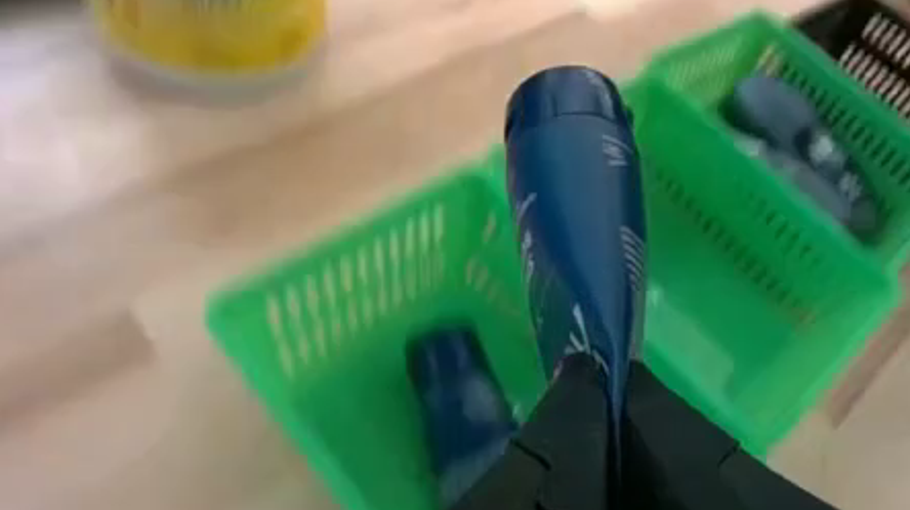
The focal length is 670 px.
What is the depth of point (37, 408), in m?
0.218
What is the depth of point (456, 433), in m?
0.226
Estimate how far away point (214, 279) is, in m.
0.263
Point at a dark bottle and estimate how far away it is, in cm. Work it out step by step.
Position in the image: (462, 400)
Edge pixels: (422, 422), (506, 399)
Size in pixels = √((506 - 422)² + (422 - 399)²) = 87 px
Real size ≈ 3.0 cm
Depth = focal length × real size / size in pixels = 670 × 3.0 / 87 = 23.1 cm
